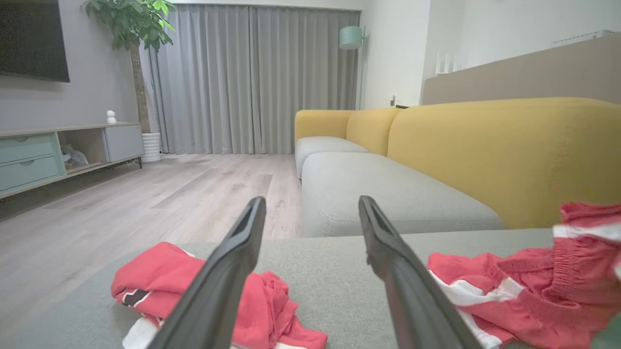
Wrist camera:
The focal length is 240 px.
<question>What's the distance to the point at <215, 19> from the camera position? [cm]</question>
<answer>312.7 cm.</answer>
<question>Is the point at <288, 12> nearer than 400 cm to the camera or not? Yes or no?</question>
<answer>Yes.</answer>
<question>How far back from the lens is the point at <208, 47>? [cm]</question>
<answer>320.6 cm.</answer>
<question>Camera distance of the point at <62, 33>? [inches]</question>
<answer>73.6 in.</answer>
